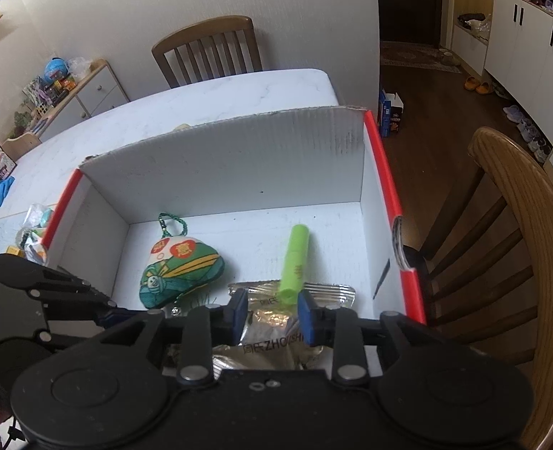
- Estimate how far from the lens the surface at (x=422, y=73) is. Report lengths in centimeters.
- around 174 cm
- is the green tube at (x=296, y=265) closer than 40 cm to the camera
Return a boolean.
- true
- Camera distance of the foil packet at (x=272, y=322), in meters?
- around 0.16 m
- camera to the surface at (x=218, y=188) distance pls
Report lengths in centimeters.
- around 25 cm
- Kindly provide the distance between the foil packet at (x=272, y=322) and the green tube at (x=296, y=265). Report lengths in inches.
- around 2 in
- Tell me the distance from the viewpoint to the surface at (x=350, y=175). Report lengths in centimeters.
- around 23 cm
